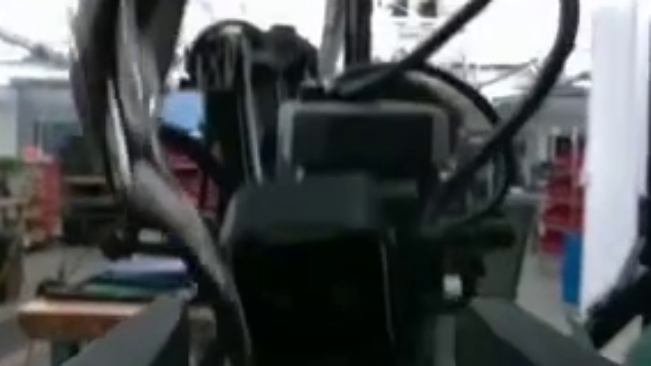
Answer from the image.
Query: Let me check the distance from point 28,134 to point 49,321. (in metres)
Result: About 4.37 m.
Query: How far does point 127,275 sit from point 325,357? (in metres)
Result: About 1.80 m.
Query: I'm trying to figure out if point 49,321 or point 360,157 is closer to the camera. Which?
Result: Point 360,157.
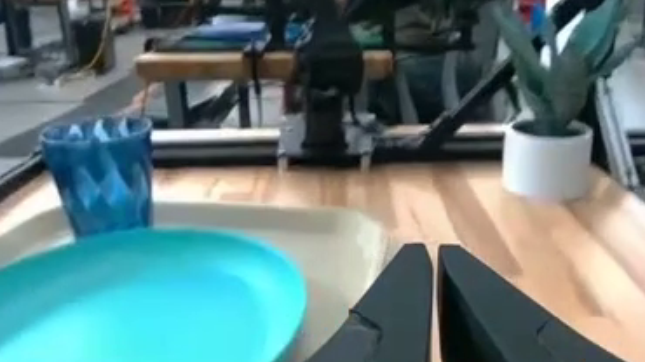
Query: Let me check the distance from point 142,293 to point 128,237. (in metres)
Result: About 0.06 m.
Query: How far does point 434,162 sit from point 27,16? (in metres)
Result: About 5.79 m.
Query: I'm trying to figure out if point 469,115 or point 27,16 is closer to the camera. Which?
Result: Point 469,115.
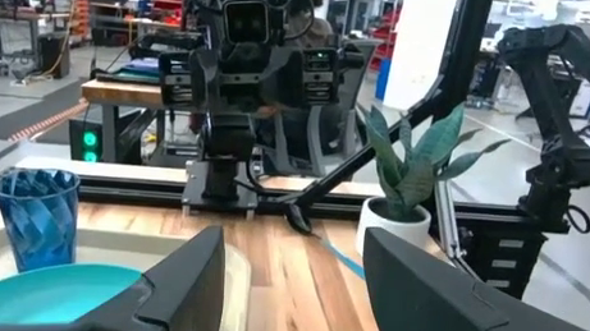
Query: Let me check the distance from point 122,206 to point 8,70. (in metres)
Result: About 5.34 m.
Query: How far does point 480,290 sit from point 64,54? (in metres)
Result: About 5.88 m.
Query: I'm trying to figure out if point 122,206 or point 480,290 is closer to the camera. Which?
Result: Point 480,290.
